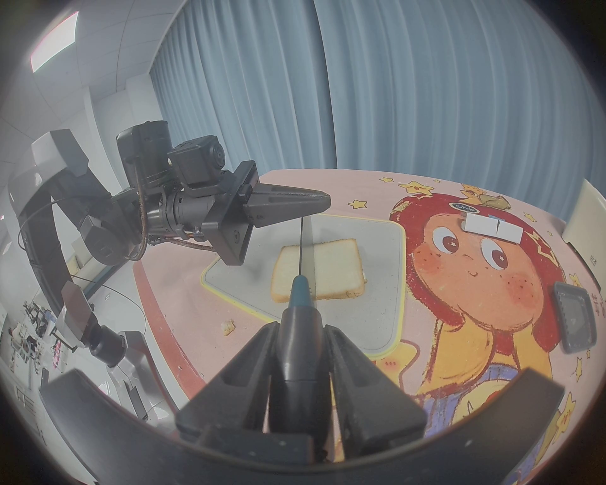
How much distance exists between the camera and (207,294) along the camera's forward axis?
0.633 feet

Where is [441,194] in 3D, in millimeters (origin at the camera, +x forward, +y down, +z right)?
(284, -105, 303)

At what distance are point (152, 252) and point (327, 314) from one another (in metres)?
0.432

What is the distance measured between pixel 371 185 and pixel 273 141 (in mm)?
1110

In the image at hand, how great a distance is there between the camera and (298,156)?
42.65 inches

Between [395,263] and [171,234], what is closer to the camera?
[171,234]

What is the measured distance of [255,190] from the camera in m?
0.142

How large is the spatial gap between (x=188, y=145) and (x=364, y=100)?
0.947m

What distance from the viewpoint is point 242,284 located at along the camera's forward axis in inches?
7.68

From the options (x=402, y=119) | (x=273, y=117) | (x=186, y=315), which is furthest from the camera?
(x=273, y=117)

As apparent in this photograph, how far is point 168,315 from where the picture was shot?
0.561ft

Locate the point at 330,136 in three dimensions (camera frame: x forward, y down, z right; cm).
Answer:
(86.8, -62.9, 16.8)

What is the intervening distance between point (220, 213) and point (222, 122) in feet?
5.870

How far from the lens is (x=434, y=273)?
15.5cm

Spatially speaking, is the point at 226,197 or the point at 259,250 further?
the point at 259,250

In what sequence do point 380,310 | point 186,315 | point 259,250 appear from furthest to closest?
point 259,250 > point 186,315 > point 380,310

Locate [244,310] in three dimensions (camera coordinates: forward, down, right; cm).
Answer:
(16.6, 7.4, -6.3)

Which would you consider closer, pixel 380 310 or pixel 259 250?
pixel 380 310

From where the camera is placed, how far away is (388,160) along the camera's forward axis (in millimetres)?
796

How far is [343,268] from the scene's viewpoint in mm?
171

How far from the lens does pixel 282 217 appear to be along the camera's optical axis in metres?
0.142

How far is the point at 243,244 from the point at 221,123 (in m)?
1.799

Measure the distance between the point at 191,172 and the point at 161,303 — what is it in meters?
0.210
